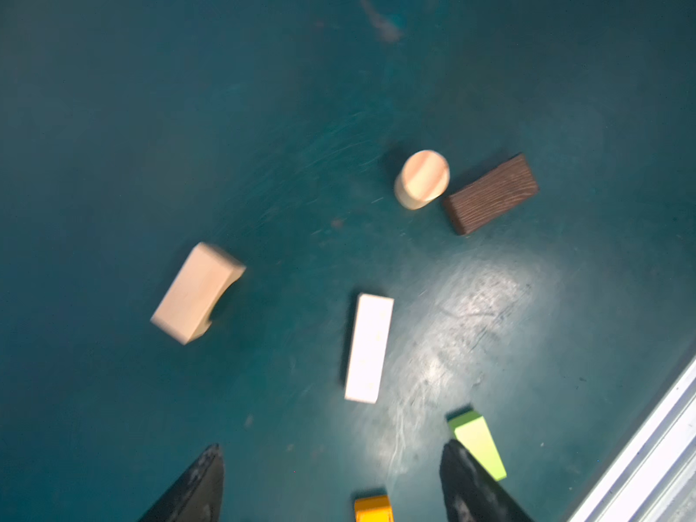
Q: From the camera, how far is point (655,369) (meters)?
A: roughly 0.243 m
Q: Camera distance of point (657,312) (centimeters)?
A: roughly 24.3 cm
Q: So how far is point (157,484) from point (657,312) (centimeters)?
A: roughly 42.5 cm
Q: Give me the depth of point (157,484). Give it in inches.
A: roughly 8.6 in
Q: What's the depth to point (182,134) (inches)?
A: roughly 8.8 in
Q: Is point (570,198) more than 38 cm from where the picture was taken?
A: nope
